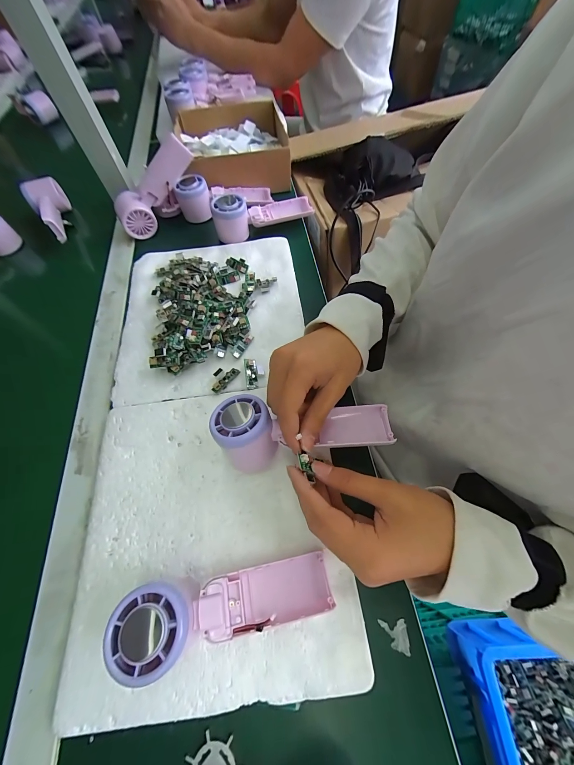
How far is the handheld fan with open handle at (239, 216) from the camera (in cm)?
47.3
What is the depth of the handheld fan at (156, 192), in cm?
47.1
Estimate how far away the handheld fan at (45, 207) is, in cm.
50.0
